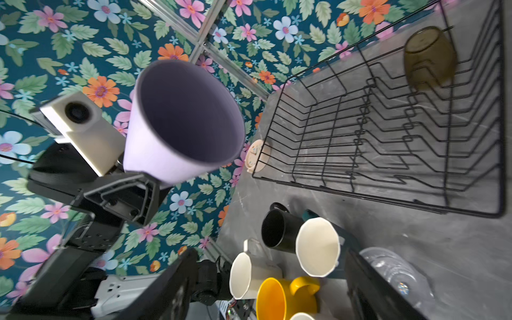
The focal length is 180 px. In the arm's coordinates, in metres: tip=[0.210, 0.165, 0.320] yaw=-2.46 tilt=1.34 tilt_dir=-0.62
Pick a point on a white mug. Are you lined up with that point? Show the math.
White mug: pixel (253, 269)
Going straight down, the gripper lands at: (436, 300)
Gap right in the image ~ -0.268 m
Gap up in the image ~ 0.067 m
Image right, in the arm's axes = (cos(yaw), sin(yaw)) = (cos(-2.46), sin(-2.46)) = (-0.777, -0.630)
Image up, in the arm's axes = (-sin(yaw), cos(yaw)) = (0.630, -0.777)
Move = gap right * image right + gap up * image up = -0.268 * (-0.777, -0.630) + 0.067 * (0.630, -0.777) = (0.250, 0.117) m
Target = tip + move = (0.210, 0.165) + (0.250, 0.117) = (0.460, 0.282) m
Length of the move = sqrt(0.250**2 + 0.117**2) = 0.276 m
Lined up (within 0.02 m)? 0.276 >= 0.02, so no
